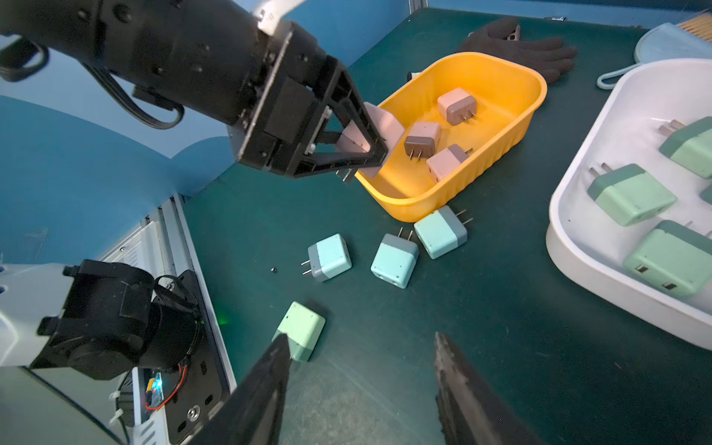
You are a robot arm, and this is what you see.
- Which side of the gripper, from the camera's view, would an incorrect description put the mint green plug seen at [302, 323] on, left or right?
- Right
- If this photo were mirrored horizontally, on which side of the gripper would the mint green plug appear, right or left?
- Right
